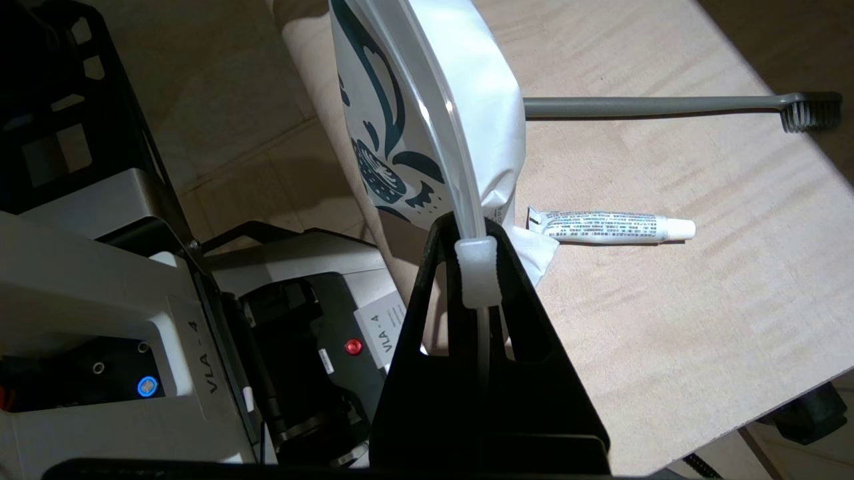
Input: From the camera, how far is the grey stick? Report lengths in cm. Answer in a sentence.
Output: I'd estimate 21.3 centimetres.
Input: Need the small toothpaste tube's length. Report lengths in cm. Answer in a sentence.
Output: It comes to about 7.5 centimetres.
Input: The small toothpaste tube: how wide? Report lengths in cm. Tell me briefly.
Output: Just about 1.5 centimetres.
